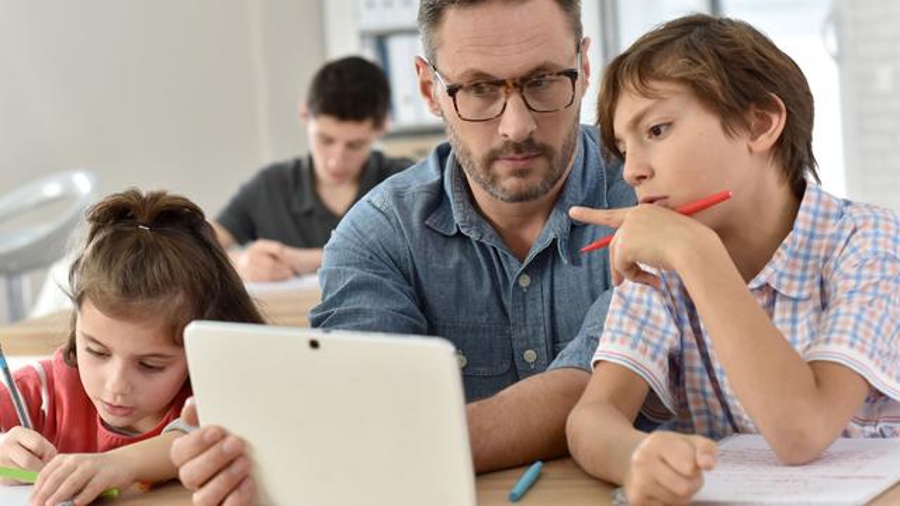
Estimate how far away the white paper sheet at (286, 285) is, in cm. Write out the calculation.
Opposite edges: (247, 290), (319, 280)
Real size across the line of sight ≈ 10.8 cm
Apparent size = sqrt((319 - 247)^2 + (290 - 280)^2) = 73 px
Focal length ≈ 1810 px
Distance from the camera = focal length * real size / apparent size = 1810 * 10.8 / 73 = 267.8 cm
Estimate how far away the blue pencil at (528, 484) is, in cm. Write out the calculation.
Opposite edges: (543, 462), (509, 501)
Real size across the line of sight ≈ 3.8 cm
Apparent size = sqrt((543 - 509)^2 + (501 - 462)^2) = 52 px
Distance from the camera = focal length * real size / apparent size = 1810 * 3.8 / 52 = 132.3 cm
